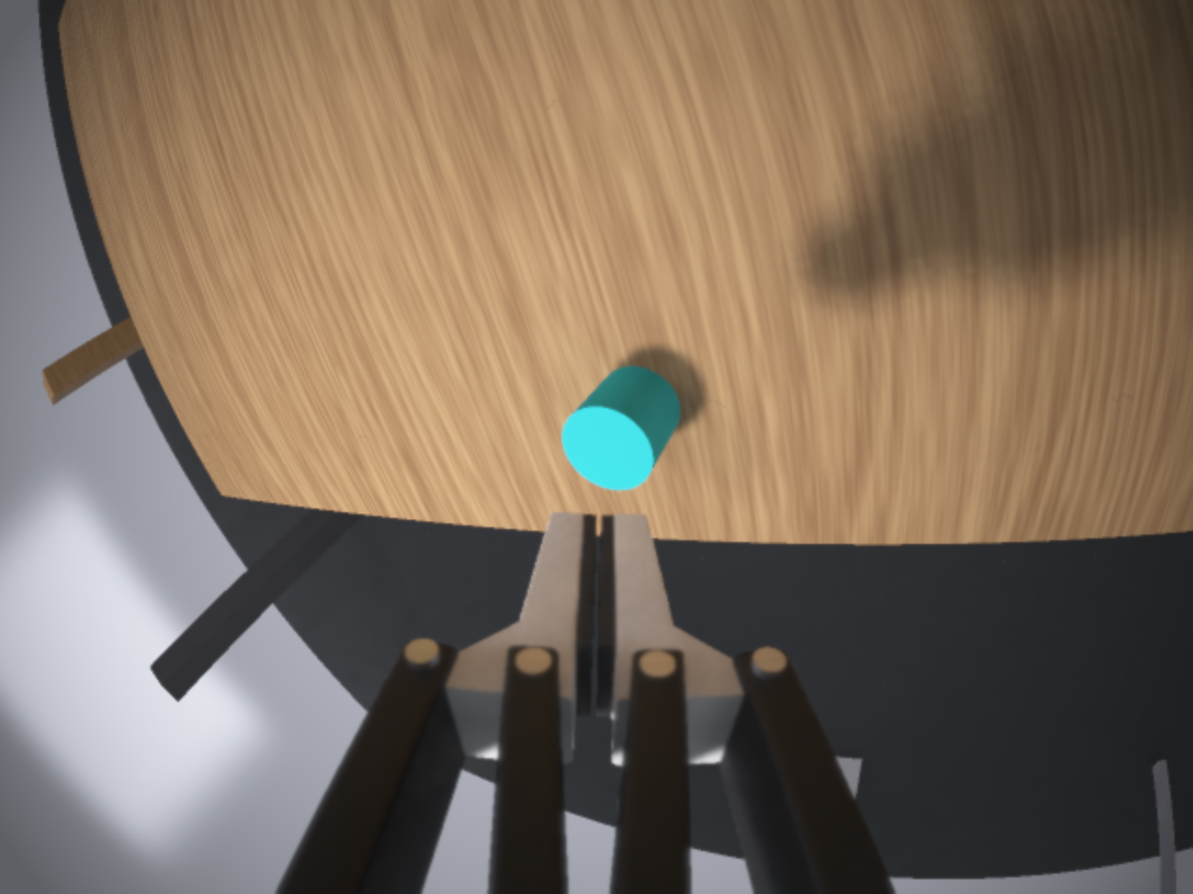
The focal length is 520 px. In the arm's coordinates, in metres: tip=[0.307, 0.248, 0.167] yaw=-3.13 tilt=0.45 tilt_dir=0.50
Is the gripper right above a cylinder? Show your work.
Cylinder: at (621, 429)
Where the gripper would land: (715, 350)
Error right in the picture ≈ -0.022 m
Error up in the picture ≈ -0.021 m
Picture right, in the arm's axes = (cos(yaw), sin(yaw)) = (cos(-3.13), sin(-3.13)) = (-1.000, -0.012)
Picture up, in the arm's axes = (-sin(yaw), cos(yaw)) = (0.012, -1.000)
Move = error right · picture right + error up · picture up = -0.022 · (-1.000, -0.012) + (-0.021) · (0.012, -1.000) = (0.022, 0.021) m
Target = tip + move = (0.307, 0.248) + (0.022, 0.021) = (0.329, 0.269) m
Distance to move = √(0.022² + 0.021²) = 0.030 m
Lined up (within 0.02 m)? 0.030 ≥ 0.02, so no
